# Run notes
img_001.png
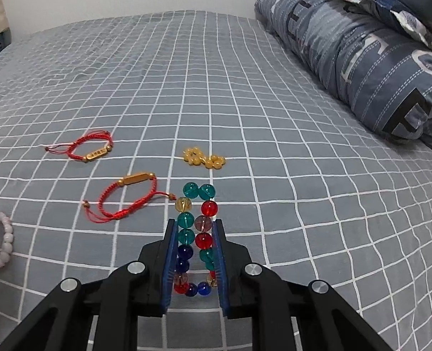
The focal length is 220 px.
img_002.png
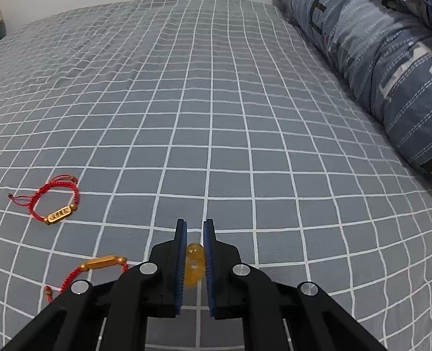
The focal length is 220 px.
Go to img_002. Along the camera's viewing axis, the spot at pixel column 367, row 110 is 40.0 cm out.
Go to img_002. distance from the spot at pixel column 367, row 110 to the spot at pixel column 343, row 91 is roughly 7.8 cm
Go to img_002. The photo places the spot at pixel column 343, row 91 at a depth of 43.8 cm.
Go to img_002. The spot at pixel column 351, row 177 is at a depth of 25.8 cm.
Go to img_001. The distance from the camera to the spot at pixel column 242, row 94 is 43.5 cm.
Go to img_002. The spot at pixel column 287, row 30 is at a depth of 59.5 cm.
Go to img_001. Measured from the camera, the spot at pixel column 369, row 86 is 34.9 cm away.
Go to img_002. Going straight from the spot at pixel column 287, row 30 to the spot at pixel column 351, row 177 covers 59.4 cm.
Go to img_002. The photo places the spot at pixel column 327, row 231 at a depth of 20.7 cm.
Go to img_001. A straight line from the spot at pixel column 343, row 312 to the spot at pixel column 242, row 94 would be 43.6 cm long.
